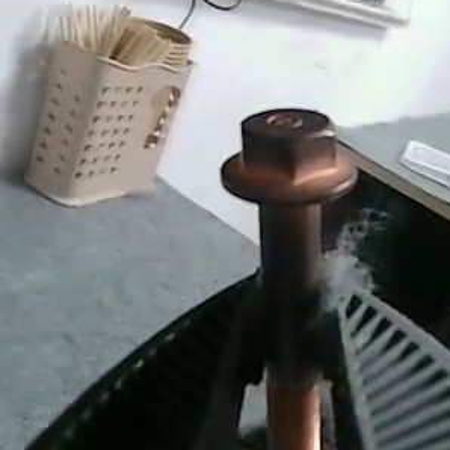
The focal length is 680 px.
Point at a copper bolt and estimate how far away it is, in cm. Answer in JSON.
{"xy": [289, 169], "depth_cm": 10.5}
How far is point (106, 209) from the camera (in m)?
0.715
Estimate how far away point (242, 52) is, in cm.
95.6
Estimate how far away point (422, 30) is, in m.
1.537
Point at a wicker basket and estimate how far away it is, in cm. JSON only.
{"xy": [107, 110], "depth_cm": 68.3}
